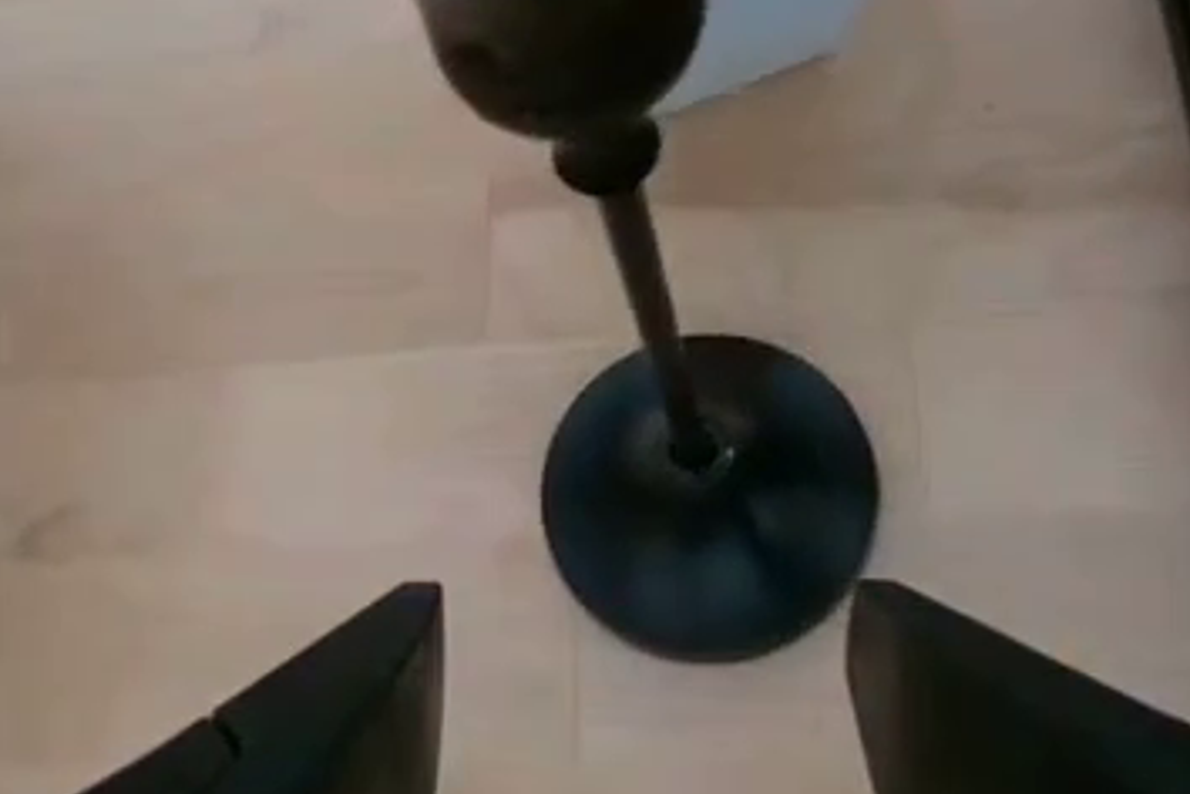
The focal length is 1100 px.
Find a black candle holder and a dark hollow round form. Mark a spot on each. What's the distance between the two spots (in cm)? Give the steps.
Black candle holder: at (714, 492), depth ≈ 22.5 cm
Dark hollow round form: at (707, 560), depth ≈ 22.1 cm
Difference in the image plane ≈ 1.3 cm
Depth difference = 22.5 − 22.1 = 0.4 cm
Straight-line distance = √(difference in the image plane² + depth difference²) = √(1.3² + 0.4²) = 1.4 cm
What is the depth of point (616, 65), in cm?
8.5
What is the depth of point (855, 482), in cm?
22.4
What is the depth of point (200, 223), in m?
0.29
